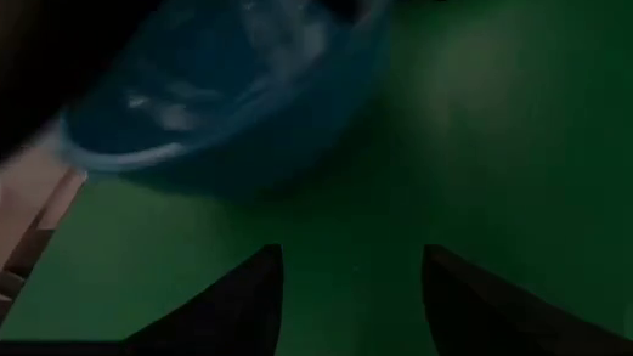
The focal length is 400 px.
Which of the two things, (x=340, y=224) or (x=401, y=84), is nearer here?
(x=340, y=224)

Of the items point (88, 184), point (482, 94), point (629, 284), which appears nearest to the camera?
point (629, 284)

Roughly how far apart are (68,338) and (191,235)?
7.7 centimetres

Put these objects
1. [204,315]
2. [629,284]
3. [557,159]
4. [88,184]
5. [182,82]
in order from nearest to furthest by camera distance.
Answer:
[204,315] < [629,284] < [557,159] < [182,82] < [88,184]

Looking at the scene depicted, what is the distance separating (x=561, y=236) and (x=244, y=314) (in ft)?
0.34

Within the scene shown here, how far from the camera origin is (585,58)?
0.16 metres

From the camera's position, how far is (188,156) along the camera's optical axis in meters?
0.15

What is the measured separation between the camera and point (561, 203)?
128mm

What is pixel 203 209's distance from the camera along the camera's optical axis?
0.21 meters

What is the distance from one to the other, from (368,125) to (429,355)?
110 mm

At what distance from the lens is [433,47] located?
20.6 centimetres

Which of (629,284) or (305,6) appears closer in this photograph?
(629,284)

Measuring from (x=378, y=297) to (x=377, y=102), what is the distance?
0.338 ft

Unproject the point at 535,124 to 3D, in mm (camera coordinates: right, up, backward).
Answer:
(84, 20, -151)

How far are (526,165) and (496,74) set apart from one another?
0.05 metres

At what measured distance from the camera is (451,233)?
140 mm

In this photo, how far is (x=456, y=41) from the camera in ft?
0.66

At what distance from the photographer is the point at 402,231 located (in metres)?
0.15

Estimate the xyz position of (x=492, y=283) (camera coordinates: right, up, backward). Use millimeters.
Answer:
(36, -22, -80)

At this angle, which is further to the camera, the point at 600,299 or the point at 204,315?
the point at 600,299

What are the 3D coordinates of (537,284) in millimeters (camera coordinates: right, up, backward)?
(67, -32, -117)

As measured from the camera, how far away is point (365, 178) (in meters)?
0.17

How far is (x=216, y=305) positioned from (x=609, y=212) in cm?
12.1
